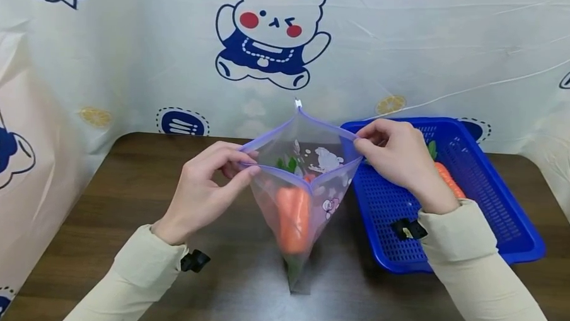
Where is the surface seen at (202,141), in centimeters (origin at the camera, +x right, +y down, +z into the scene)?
(-21.0, -5.4, 77.0)

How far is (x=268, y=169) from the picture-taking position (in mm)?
350

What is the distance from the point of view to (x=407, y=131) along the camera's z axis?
33.4 cm

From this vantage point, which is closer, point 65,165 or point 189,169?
point 189,169

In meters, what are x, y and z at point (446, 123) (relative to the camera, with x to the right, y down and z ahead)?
(0.344, -0.089, 0.626)

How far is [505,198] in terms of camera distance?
48.6cm

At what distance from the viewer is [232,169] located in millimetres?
393

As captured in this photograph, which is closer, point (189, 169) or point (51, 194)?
point (189, 169)

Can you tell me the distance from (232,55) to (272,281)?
44.6 cm

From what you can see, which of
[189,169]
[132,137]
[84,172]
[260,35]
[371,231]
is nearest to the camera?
[189,169]

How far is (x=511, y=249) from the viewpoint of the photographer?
0.461m

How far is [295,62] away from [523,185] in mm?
593

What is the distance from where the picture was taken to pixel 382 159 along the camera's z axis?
1.092 feet

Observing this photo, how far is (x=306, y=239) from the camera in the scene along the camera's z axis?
449 millimetres

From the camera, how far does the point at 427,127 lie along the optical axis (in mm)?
658

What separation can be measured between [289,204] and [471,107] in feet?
1.463

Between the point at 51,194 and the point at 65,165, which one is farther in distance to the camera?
the point at 65,165

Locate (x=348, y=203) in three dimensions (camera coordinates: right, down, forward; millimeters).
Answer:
(131, 100, 602)

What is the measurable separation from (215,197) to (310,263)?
0.897 ft

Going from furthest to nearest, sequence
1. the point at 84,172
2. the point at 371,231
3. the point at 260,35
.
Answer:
the point at 84,172 > the point at 260,35 > the point at 371,231

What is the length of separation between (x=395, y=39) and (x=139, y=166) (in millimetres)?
590

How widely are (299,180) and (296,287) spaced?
10.24 inches

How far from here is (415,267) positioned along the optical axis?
0.424m
